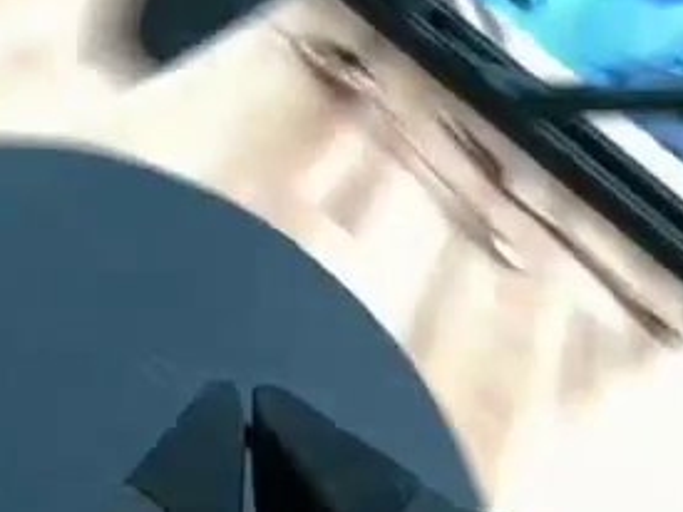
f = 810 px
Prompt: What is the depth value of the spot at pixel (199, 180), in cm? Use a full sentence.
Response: The spot at pixel (199, 180) has a depth from the camera of 43.4 cm.

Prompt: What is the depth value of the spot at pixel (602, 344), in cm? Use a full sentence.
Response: The spot at pixel (602, 344) has a depth from the camera of 57.1 cm.

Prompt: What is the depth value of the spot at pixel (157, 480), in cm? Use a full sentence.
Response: The spot at pixel (157, 480) has a depth from the camera of 7.3 cm.

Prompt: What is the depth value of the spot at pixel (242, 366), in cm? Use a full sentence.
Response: The spot at pixel (242, 366) has a depth from the camera of 37.6 cm.

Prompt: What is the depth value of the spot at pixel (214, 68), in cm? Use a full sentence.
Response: The spot at pixel (214, 68) has a depth from the camera of 49.9 cm.

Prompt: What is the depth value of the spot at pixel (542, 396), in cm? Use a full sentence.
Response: The spot at pixel (542, 396) has a depth from the camera of 50.2 cm.

